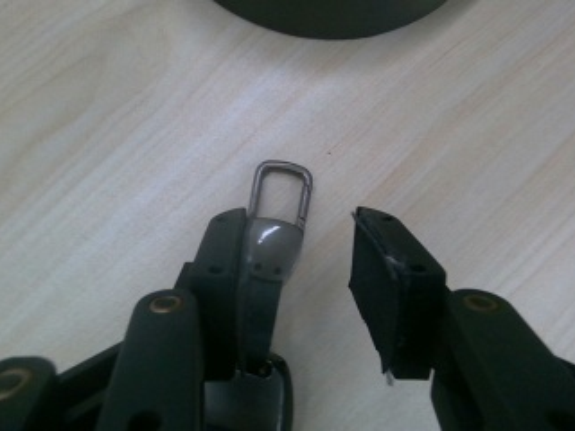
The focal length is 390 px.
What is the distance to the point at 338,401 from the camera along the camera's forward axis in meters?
0.14

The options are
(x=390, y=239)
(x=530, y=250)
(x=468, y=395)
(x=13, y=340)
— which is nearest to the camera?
(x=468, y=395)

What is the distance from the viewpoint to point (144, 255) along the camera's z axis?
13.8 cm

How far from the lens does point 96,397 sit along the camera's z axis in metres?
0.06

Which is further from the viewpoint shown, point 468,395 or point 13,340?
point 13,340

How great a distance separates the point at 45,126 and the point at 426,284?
0.14 metres

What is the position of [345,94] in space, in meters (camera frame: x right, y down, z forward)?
(0.022, -0.046, 0.150)

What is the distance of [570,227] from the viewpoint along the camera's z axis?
15.7 centimetres

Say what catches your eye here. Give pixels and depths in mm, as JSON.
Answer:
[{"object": "metal clip", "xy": [281, 193], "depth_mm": 145}]

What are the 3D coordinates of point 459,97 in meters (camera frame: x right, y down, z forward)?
(0.066, -0.046, 0.155)

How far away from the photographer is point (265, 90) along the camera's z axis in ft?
0.48

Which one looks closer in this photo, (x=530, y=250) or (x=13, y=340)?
(x=13, y=340)

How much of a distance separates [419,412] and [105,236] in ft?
0.43

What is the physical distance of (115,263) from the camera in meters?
0.14

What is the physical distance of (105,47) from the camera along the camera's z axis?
14.0cm

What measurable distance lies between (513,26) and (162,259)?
16.4 cm

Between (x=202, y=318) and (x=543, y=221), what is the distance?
0.465 ft

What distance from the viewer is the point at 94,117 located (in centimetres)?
13.8
